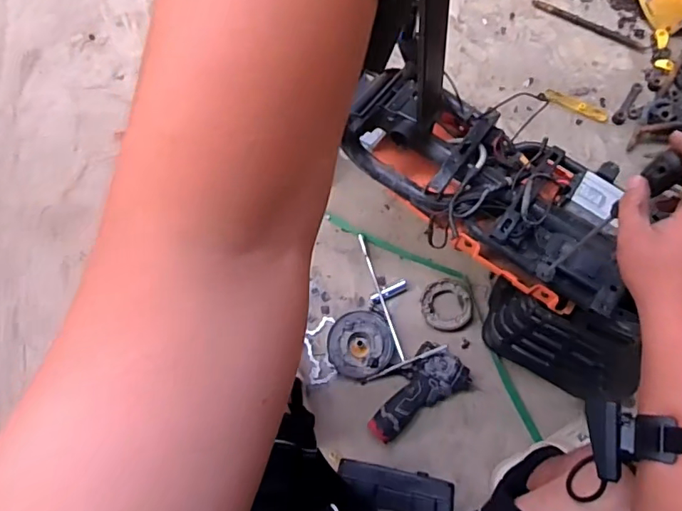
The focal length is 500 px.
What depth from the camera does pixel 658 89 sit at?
1.183 meters

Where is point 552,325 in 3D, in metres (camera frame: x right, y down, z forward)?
(0.346, 0.115, 0.802)

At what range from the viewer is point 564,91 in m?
1.207

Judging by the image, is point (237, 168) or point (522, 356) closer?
point (237, 168)

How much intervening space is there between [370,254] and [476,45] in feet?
2.042

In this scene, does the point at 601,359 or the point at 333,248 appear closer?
the point at 601,359

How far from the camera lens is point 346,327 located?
1.006 meters

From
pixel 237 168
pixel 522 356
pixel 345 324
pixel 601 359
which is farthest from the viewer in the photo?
pixel 345 324

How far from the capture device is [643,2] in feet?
4.070

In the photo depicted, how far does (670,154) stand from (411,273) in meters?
0.671

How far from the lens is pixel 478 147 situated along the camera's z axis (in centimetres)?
81.7

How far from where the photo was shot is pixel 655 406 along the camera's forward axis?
1.345 ft

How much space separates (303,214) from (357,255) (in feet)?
2.895

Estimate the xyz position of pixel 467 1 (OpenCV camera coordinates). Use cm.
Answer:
(33.4, -67.1, 130.3)

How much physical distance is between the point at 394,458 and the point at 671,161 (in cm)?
73.5

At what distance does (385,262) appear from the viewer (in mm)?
1082

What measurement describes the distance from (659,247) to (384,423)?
0.636 meters

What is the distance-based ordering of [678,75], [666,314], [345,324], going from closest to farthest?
[666,314] < [345,324] < [678,75]

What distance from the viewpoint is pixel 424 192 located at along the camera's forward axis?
32.06 inches

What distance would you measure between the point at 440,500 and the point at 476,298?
1.363 ft

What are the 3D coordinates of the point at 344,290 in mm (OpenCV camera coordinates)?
(8, 74, 1068)

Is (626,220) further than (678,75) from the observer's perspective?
No

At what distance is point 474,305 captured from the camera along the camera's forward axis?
1.040 m
